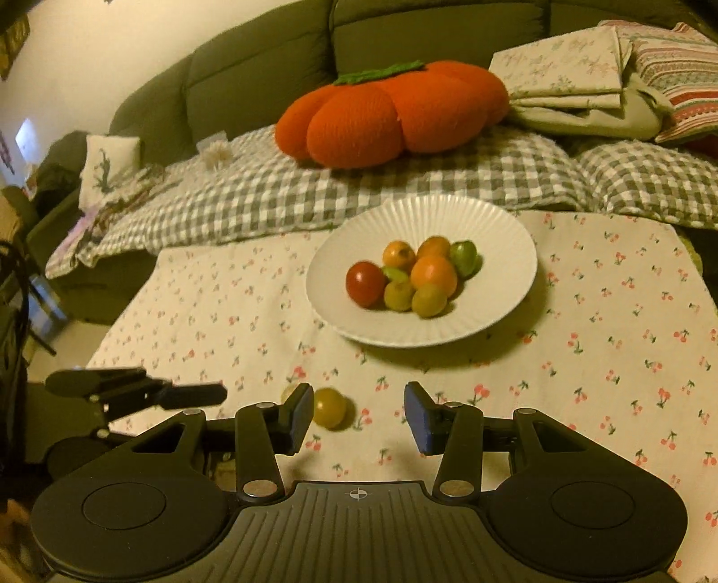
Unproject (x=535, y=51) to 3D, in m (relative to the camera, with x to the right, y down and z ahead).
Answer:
(0.342, -0.505, 0.439)

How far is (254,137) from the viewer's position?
2.599 ft

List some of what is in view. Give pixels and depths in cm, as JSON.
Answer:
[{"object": "olive-green sofa", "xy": [251, 67], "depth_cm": 79.0}, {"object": "table", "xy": [189, 287], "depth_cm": 44.9}]

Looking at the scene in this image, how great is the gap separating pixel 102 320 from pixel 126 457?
1.36 m

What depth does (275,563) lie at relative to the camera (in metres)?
0.04

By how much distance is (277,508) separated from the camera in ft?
0.17

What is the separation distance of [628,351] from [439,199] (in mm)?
253

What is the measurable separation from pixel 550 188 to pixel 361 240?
0.23 meters

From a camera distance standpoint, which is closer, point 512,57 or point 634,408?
point 634,408

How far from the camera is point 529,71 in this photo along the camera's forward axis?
43.3 cm

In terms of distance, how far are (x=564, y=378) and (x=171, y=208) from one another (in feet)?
2.20

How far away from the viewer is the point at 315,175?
0.45 m

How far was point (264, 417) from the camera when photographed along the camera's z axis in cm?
9.3

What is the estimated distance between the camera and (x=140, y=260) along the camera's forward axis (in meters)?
0.62

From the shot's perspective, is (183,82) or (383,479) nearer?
(383,479)

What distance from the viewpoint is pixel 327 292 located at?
0.31m

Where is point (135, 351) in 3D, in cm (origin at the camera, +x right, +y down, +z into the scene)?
(-30.6, 5.6, 38.0)

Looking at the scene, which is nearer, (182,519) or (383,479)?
(182,519)
